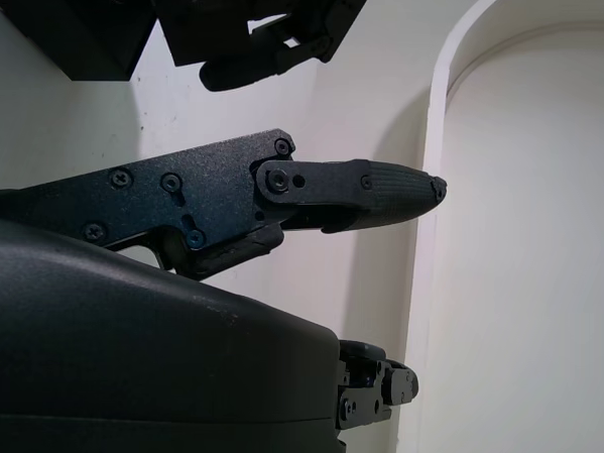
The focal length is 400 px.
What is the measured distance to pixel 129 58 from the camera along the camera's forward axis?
0.21 m

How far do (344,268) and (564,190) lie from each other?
557 mm

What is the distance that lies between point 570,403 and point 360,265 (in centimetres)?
51.2

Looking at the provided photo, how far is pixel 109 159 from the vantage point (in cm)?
25.9

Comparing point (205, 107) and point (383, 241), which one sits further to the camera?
point (383, 241)

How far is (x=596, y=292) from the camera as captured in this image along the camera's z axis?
2.720 ft

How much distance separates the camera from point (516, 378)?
78.9cm

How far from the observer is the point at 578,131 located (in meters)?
0.98

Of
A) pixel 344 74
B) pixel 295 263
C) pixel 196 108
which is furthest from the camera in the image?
pixel 344 74

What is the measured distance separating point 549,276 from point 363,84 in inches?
27.95

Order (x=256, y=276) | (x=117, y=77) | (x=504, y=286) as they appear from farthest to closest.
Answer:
(x=504, y=286) → (x=256, y=276) → (x=117, y=77)

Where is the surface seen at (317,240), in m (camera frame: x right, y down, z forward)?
(0.039, 0.037, 1.029)

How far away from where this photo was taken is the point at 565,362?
786mm

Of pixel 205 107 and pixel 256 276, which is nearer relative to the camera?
pixel 205 107

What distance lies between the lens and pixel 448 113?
1065mm

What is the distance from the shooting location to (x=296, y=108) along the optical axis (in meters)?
0.73

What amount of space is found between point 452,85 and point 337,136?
33.6 cm

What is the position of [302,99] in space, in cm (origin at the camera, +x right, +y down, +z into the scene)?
(0.0, -24.4, 76.5)

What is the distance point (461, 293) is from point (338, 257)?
0.995 ft

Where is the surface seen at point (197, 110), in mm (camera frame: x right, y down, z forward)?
(-97, -107, 369)

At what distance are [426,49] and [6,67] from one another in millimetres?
1185

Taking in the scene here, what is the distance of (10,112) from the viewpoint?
0.620 feet
